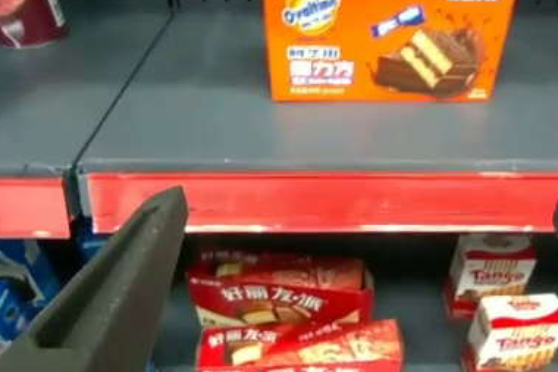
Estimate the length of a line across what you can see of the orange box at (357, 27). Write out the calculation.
Actual size ≈ 17.9 cm
Edges: (266, 27), (508, 27)
Size in the image = 508 − 266 = 242 px
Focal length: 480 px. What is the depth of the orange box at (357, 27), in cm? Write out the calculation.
Distance from the camera = focal length × actual size / size in the image = 480 × 17.9 / 242 = 35.5 cm
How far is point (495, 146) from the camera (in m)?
0.343
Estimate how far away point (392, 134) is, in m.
0.354
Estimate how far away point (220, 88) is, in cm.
41.1
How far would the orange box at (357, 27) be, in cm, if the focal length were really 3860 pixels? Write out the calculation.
Distance from the camera = focal length × actual size / size in the image = 3860 × 17.9 / 242 = 285.5 cm
